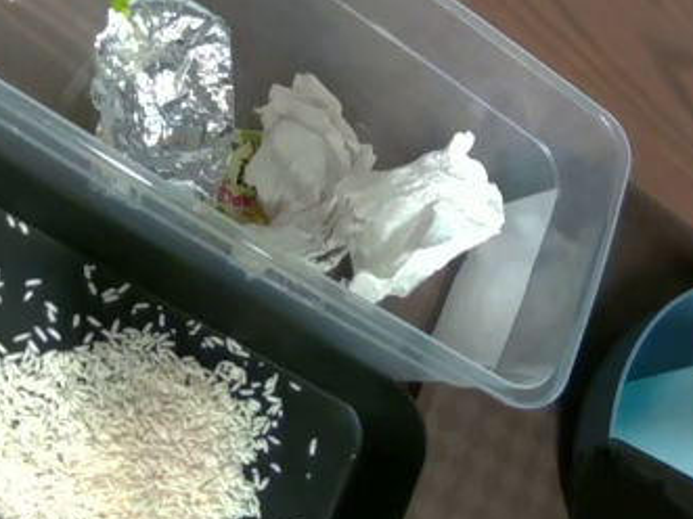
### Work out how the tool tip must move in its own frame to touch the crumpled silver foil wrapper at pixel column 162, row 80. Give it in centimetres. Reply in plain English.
The fingertips need to go 4.1cm to the left, 0.6cm up and 21.6cm forward.

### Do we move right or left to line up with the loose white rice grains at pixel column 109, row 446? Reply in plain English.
Easy: left.

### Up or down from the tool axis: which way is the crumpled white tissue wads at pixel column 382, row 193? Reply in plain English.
To aim directly at the crumpled white tissue wads at pixel column 382, row 193, the end effector must shift, in its own frame, down.

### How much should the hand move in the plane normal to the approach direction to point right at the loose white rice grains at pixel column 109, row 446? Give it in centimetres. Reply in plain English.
To line the gripper up with the loose white rice grains at pixel column 109, row 446 in its own frame, it should move 6.0cm to the left and 12.4cm down.

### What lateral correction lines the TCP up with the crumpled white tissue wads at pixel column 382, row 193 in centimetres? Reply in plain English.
Around 5.1cm to the right.

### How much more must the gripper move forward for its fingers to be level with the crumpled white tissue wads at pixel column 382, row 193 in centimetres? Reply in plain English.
The crumpled white tissue wads at pixel column 382, row 193: 19.3cm.

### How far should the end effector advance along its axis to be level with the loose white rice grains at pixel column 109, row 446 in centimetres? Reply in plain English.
The loose white rice grains at pixel column 109, row 446 are 13.9cm ahead.

